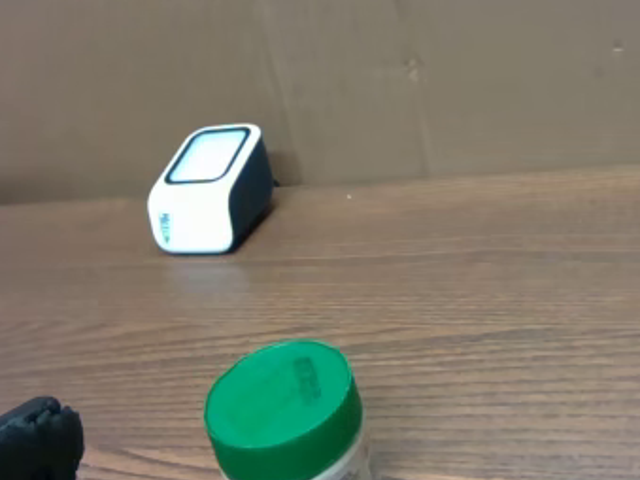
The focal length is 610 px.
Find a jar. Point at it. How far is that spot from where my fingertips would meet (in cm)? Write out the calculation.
Where the fingertips would meet: pixel (393, 432), depth ≈ 9.5 cm
Jar: pixel (284, 405), depth ≈ 25.7 cm
Forward = object depth − fingertip depth = 25.7 − 9.5 = 16.2 cm
Right of the fingertips ≈ -4.6 cm
Down from the fingertips ≈ 4.8 cm
Distance = √(forward² + right² + down²) = √(16.2² + (-4.6)² + 4.8²) = 17.5 cm
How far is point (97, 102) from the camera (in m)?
0.733
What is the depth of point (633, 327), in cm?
38.6
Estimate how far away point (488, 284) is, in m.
0.459
